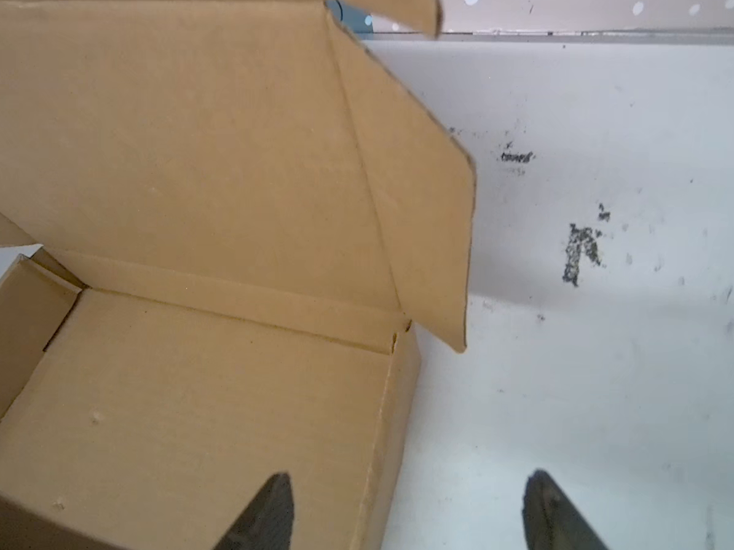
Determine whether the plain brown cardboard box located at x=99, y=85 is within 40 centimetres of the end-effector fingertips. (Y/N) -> Y
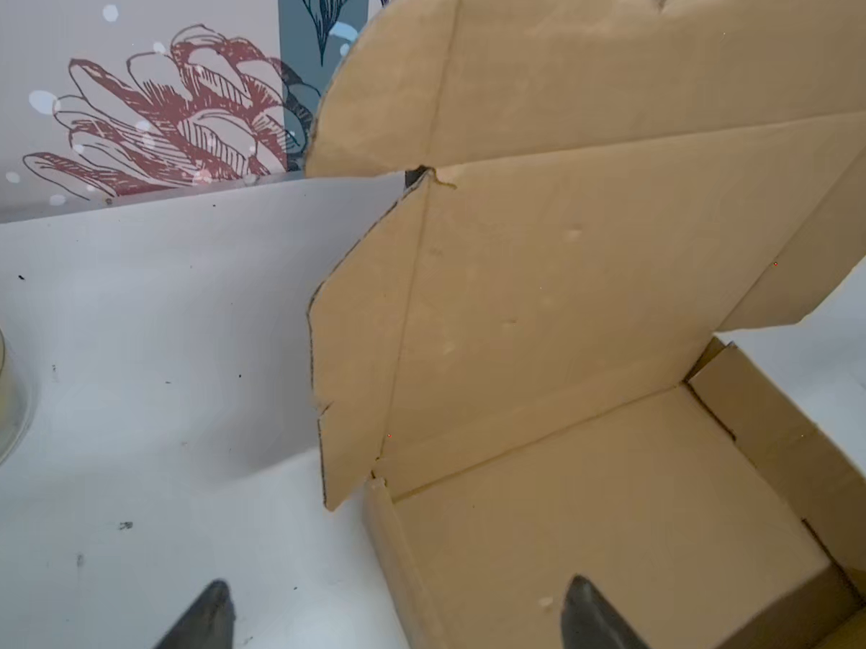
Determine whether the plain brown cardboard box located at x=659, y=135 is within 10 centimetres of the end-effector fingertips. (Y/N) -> N
